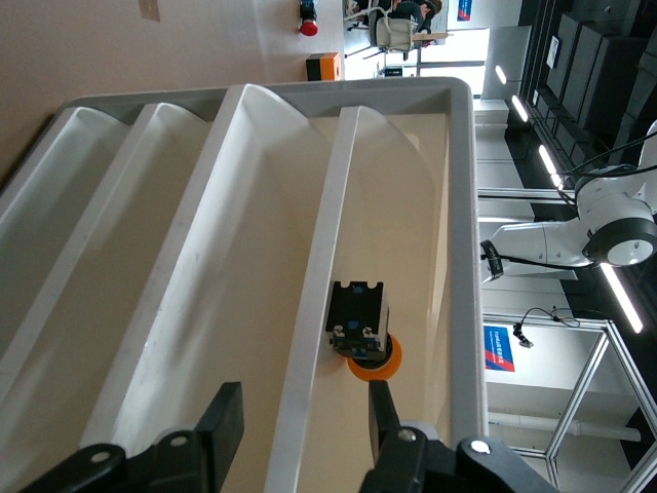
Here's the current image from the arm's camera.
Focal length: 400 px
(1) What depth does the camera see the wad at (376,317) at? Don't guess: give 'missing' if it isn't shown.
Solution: missing
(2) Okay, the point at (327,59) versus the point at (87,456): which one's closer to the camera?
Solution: the point at (87,456)
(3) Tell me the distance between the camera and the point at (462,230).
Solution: roughly 7.2 in
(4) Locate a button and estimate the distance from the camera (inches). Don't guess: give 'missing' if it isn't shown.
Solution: (362,327), 8.2 in
